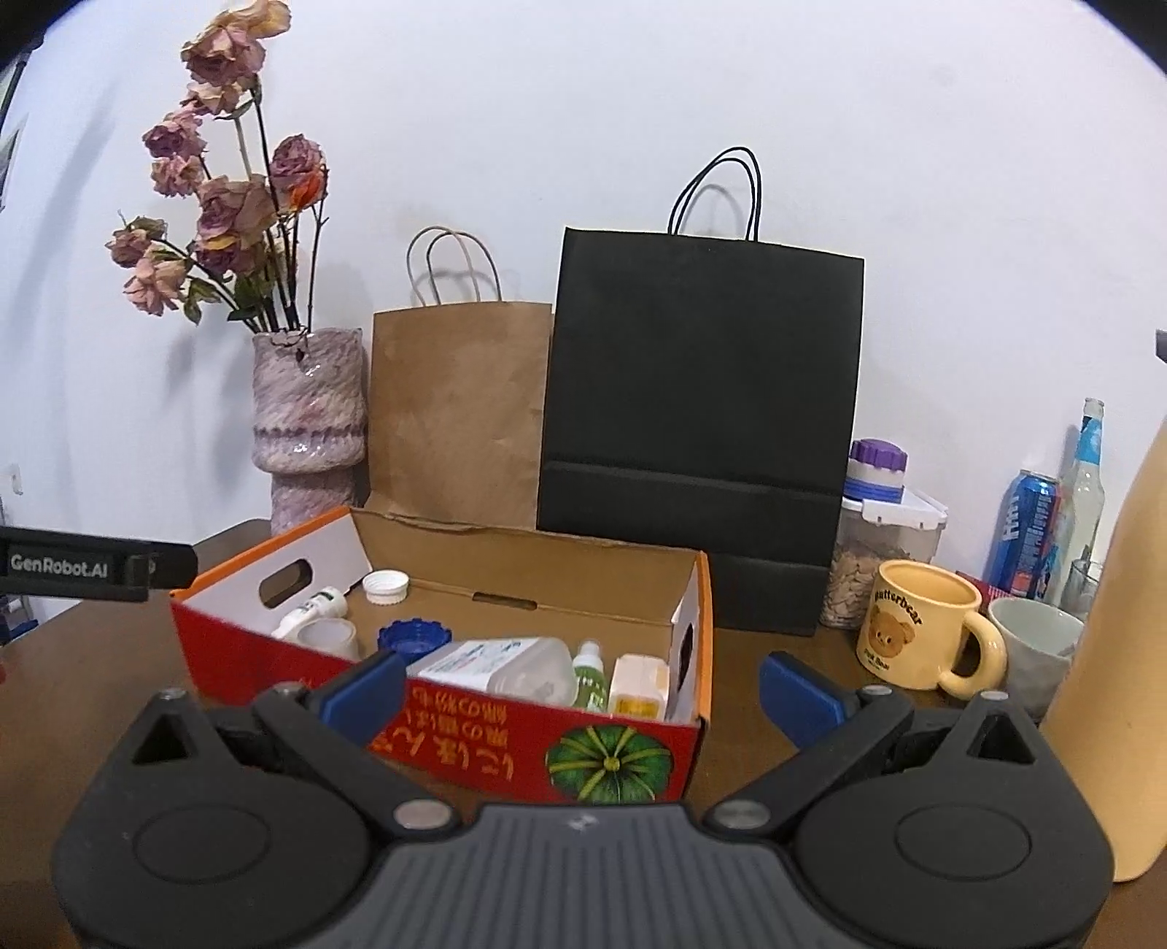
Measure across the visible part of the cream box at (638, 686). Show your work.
Actual span ≈ 3.4 cm
Endpoints: (610, 683), (668, 690)
Span in the image = √((668 - 610)² + (690 - 683)²) = 58 px
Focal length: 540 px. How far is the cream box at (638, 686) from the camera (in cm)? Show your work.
Depth = focal length · actual span / span in the image = 540 · 3.4 / 58 = 31.7 cm
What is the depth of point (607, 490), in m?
0.456
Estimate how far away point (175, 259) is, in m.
0.395
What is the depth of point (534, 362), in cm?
49.6
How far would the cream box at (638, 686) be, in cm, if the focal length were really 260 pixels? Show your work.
Depth = focal length · actual span / span in the image = 260 · 3.4 / 58 = 15.2 cm
